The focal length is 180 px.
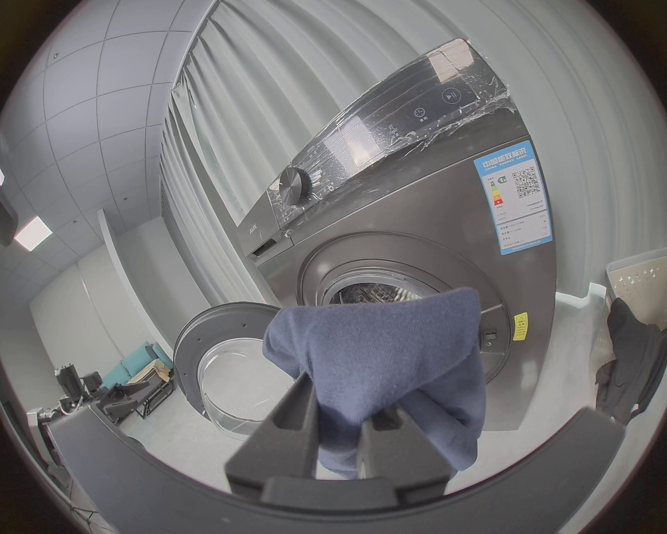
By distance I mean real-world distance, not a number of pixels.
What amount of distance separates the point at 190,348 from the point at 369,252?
493mm

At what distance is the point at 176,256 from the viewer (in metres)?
3.200

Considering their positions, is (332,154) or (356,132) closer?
(356,132)

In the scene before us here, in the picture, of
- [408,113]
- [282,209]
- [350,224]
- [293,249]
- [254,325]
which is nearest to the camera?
[408,113]

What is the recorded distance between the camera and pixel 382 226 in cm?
23.4

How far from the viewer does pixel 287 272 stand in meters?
0.416

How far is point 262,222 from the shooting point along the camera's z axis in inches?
14.44

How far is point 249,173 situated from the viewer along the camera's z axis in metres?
1.064

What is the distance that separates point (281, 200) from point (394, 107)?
231 mm

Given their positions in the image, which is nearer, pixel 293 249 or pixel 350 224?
pixel 350 224

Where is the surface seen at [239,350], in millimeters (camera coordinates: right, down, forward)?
(-238, 211, 397)

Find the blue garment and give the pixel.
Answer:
[375,355]

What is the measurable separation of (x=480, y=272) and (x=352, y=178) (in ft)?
0.665

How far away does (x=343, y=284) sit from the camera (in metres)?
0.335

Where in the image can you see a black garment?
(633, 362)

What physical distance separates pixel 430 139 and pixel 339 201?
140 millimetres

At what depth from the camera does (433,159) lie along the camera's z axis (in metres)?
0.159

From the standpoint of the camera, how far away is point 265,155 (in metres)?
0.935

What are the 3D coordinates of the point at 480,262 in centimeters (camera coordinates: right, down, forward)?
(17.9, -0.5, 18.3)
